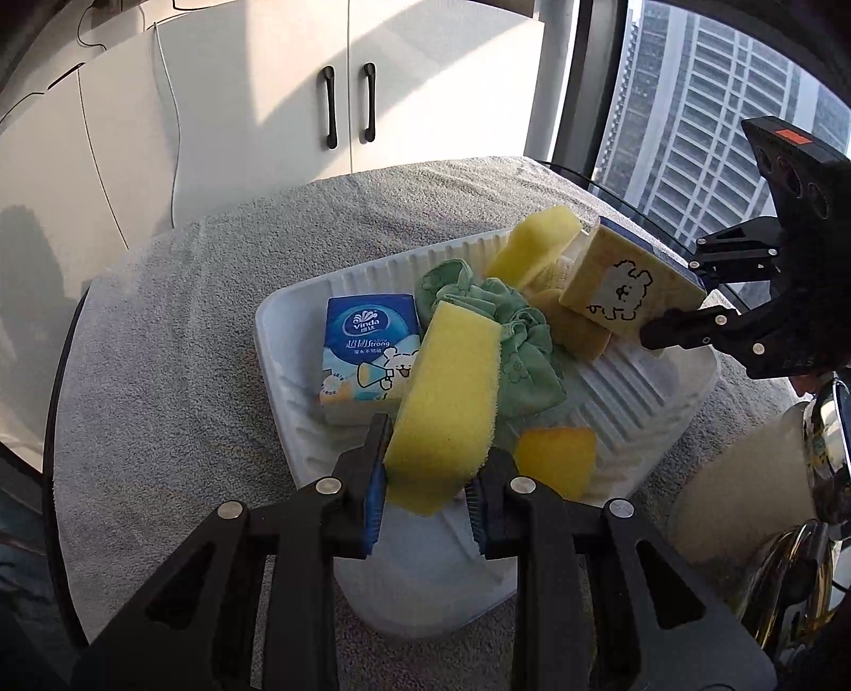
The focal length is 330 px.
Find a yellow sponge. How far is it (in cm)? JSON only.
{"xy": [441, 437], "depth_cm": 8.3}
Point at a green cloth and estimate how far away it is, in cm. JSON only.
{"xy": [530, 372], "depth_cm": 15.2}
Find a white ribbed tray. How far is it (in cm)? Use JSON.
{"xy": [426, 581], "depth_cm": 11.4}
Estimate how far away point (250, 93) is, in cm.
29.7
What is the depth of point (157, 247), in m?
0.279
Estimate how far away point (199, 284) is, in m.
0.236
